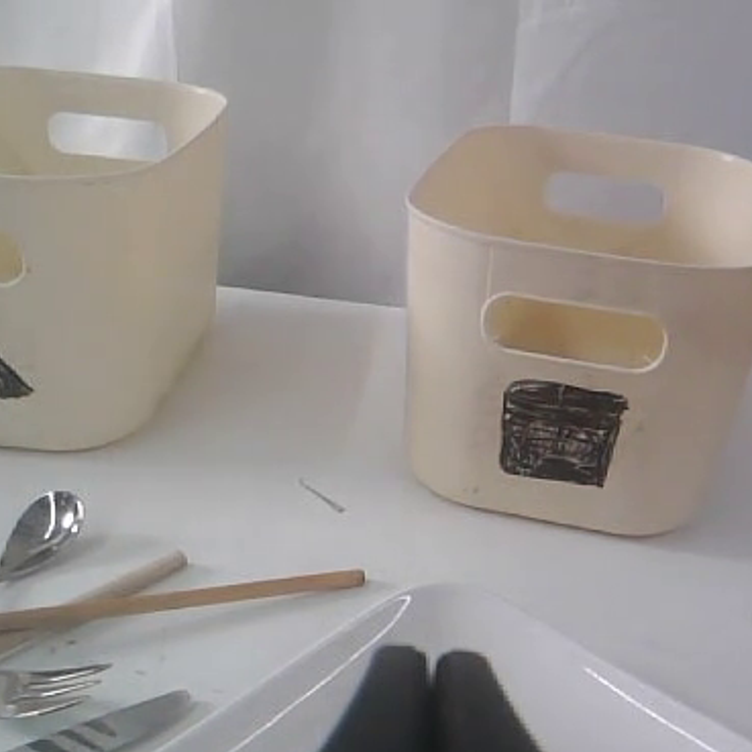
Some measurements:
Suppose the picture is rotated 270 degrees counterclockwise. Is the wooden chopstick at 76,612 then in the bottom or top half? top
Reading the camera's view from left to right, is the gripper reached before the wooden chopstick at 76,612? no
